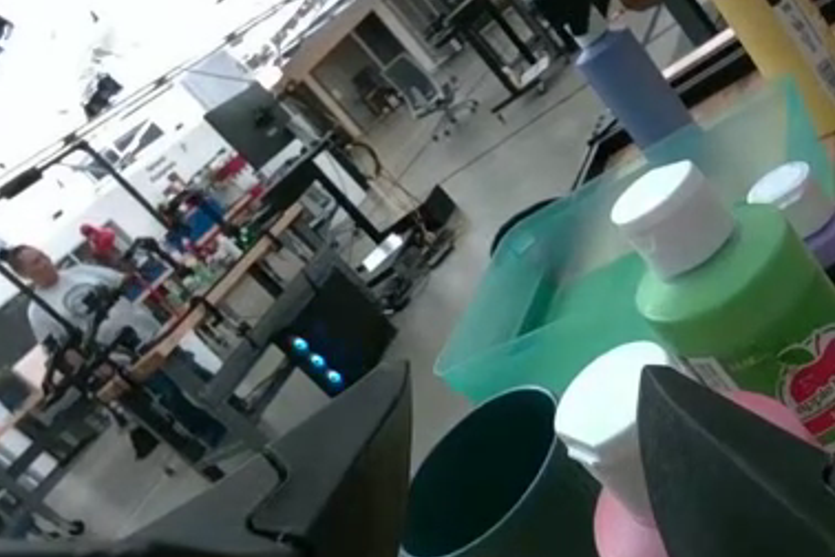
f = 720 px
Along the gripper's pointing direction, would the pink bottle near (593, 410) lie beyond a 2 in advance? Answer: no
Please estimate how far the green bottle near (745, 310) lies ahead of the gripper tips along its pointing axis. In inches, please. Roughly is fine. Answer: 3 in
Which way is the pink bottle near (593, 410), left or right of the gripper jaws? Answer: right
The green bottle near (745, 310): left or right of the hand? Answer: right
